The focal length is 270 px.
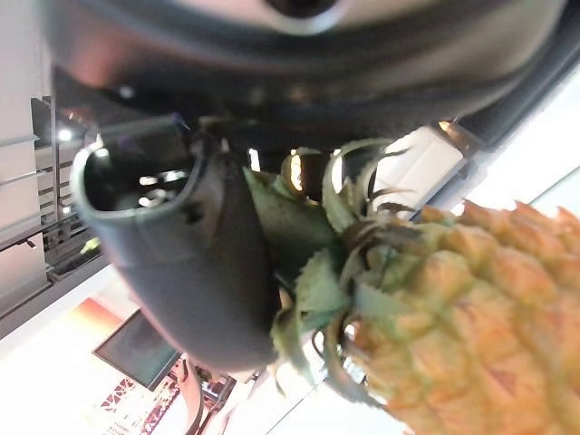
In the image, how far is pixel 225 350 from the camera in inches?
3.18

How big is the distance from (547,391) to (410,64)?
0.336 feet

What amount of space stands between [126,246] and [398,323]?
0.260 feet

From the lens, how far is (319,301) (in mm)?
92

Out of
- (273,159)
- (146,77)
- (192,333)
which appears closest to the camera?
(146,77)

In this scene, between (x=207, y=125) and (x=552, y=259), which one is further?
(x=552, y=259)

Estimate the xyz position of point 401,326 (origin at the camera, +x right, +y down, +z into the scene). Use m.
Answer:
(0.036, 0.032, 0.086)

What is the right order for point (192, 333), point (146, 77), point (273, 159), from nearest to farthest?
point (146, 77) → point (192, 333) → point (273, 159)

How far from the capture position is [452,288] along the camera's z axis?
8.3cm

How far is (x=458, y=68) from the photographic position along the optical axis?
42mm

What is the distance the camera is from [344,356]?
88 millimetres

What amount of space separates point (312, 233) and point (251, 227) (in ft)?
0.115

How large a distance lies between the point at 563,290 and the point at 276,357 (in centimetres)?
8.7

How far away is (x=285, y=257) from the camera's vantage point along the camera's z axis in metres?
0.099

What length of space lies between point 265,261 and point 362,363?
4.4 cm

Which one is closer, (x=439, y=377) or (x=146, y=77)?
(x=146, y=77)

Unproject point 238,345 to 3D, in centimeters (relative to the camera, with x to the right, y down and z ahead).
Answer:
(-1.5, 3.7, 8.2)

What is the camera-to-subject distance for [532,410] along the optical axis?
0.080 m

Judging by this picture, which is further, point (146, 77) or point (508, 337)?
point (508, 337)

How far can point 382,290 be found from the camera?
92 mm

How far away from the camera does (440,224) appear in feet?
0.354

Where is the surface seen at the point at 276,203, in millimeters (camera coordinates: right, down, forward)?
(-4, -8, 100)

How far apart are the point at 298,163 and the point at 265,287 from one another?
0.051 m
